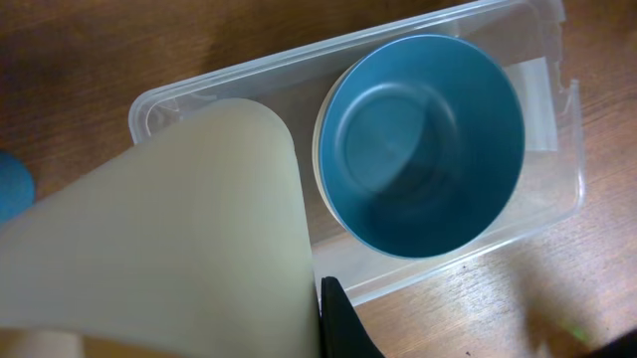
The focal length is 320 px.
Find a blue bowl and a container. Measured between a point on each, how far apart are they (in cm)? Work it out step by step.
Blue bowl: pixel (421, 139), depth ≈ 30.6 cm
Container: pixel (512, 28), depth ≈ 26.4 cm
Difference in the image plane ≈ 10.8 cm
Depth difference = 30.6 - 26.4 = 4.2 cm
Straight-line distance = sqrt(difference in the image plane^2 + depth difference^2) = sqrt(10.8^2 + 4.2^2) = 11.6 cm
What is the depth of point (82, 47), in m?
0.270
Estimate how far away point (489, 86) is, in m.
0.254
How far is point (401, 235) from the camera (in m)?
0.279
